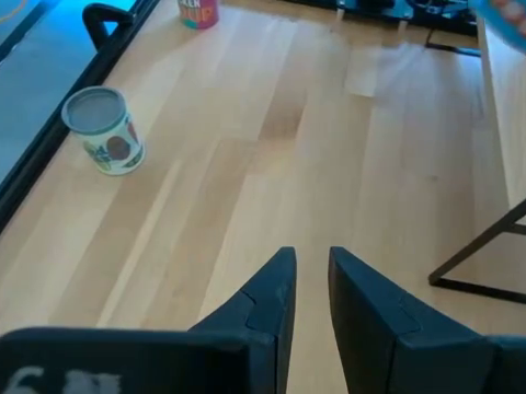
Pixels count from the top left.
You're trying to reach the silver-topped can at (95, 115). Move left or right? left
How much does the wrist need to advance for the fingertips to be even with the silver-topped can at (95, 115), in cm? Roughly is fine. 29 cm
